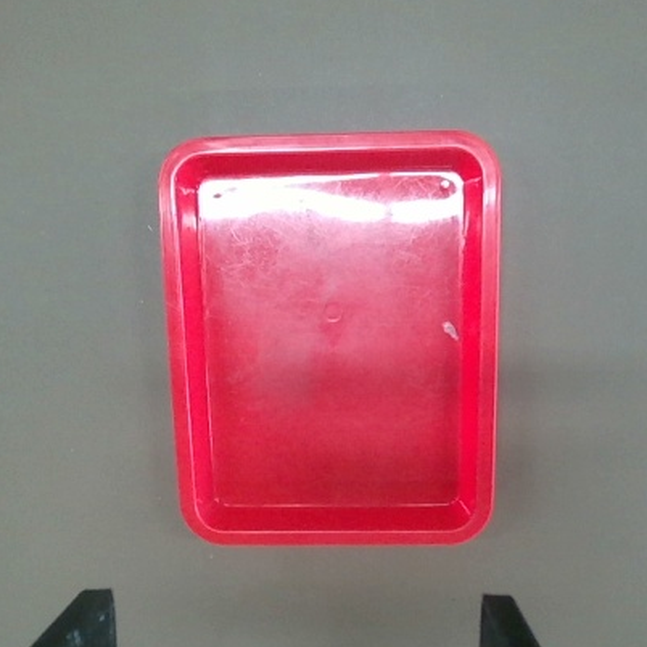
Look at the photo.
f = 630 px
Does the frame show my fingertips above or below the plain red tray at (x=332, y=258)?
Below.
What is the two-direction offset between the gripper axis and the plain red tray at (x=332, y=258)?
Right: 0.4 cm / up: 11.9 cm.
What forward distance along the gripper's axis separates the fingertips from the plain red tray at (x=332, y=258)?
About 36.6 cm.
